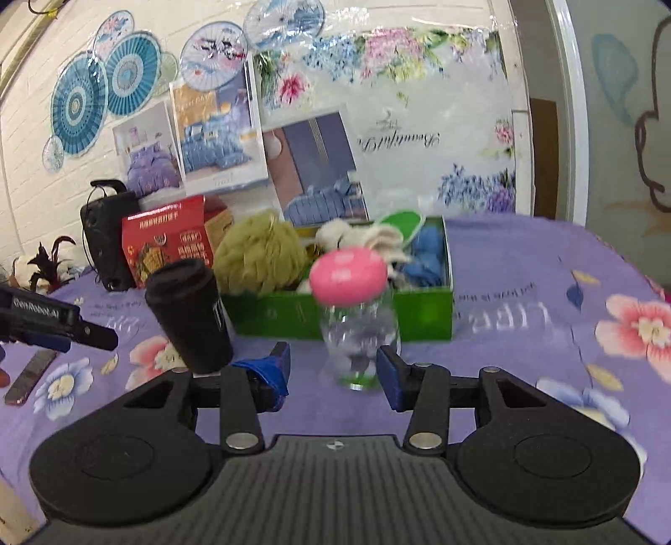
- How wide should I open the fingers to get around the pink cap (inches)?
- 2.5 inches
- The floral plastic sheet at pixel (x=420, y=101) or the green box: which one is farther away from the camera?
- the floral plastic sheet
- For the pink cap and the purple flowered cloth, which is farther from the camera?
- the purple flowered cloth
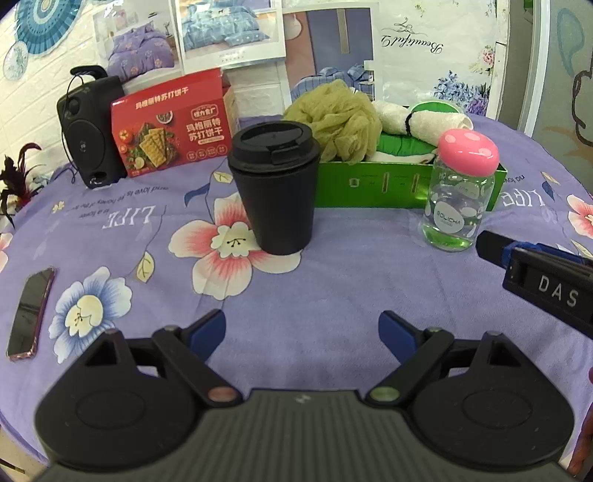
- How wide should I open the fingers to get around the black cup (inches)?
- 2.9 inches
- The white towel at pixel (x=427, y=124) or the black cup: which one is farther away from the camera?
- the white towel
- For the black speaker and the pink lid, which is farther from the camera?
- the black speaker
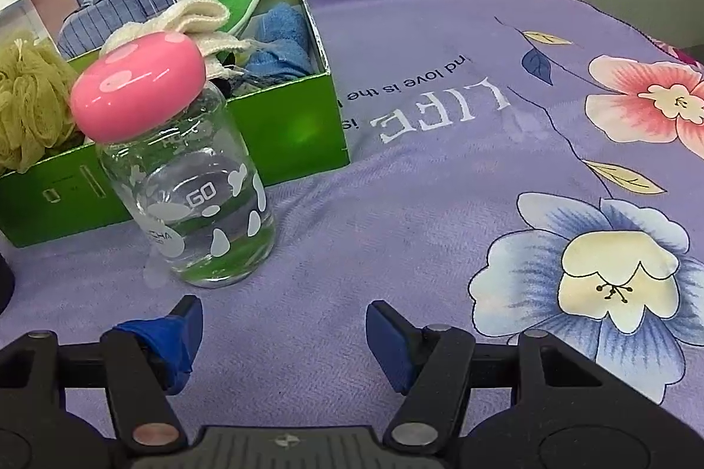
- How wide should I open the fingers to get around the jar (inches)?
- 2.6 inches
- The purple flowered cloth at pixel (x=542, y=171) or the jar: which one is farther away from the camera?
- the purple flowered cloth
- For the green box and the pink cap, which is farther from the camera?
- the green box
